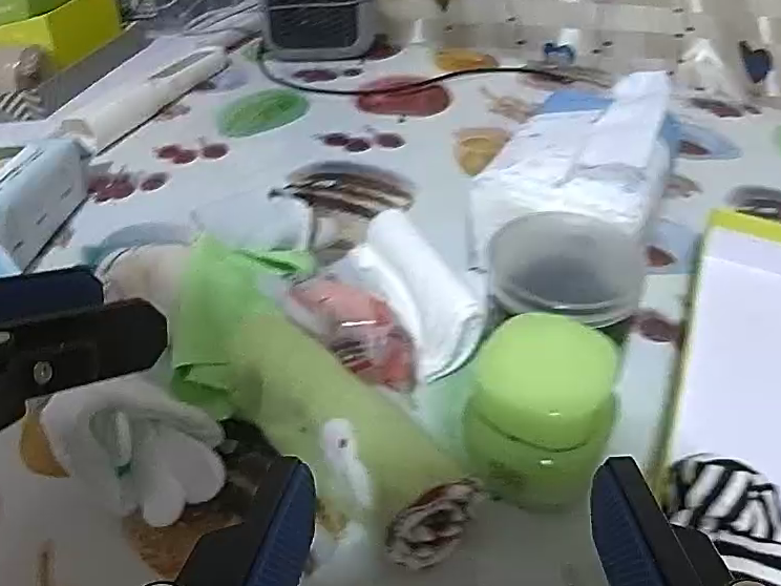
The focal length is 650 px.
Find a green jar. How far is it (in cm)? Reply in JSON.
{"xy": [542, 399], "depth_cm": 21.1}
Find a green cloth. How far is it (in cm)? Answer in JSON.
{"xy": [220, 294], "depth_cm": 27.8}
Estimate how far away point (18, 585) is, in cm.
20.6
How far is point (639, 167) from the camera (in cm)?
27.9
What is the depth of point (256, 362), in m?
0.24
